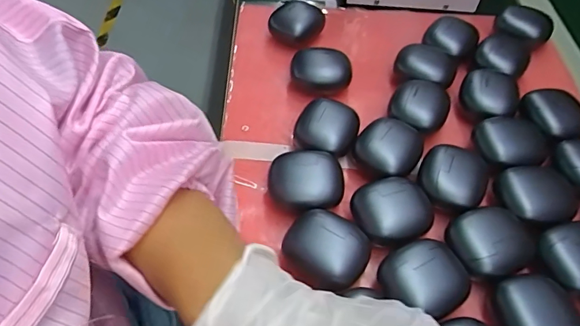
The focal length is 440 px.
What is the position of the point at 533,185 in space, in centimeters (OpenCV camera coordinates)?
(18.6, 1.7, 33.7)

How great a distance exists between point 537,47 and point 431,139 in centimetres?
19.6

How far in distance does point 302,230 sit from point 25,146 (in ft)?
0.61

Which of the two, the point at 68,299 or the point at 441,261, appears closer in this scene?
the point at 68,299

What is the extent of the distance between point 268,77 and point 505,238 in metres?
0.26

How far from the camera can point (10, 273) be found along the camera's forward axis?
0.16m

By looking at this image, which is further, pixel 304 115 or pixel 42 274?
pixel 304 115

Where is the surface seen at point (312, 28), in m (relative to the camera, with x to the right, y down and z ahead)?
(0.023, -0.137, 0.449)

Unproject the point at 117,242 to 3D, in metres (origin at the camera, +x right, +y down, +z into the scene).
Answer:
(-0.084, 0.039, 0.215)

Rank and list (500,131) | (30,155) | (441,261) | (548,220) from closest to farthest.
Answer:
(30,155)
(441,261)
(548,220)
(500,131)

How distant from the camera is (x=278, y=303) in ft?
0.64

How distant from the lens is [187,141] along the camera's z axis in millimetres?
272

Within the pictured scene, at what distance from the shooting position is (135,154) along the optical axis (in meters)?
0.23

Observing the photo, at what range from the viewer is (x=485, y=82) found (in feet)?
1.31

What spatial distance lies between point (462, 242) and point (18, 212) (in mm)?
265

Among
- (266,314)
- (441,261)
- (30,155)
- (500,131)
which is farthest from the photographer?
(500,131)

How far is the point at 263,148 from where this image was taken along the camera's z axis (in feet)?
1.25

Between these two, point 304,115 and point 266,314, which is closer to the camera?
point 266,314

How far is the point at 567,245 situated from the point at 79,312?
30.1 cm

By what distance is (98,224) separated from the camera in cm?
21.7

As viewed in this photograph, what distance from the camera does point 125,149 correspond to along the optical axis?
0.23 metres

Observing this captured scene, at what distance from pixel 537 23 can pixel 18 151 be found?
0.50 metres

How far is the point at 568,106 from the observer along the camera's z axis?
0.39 metres
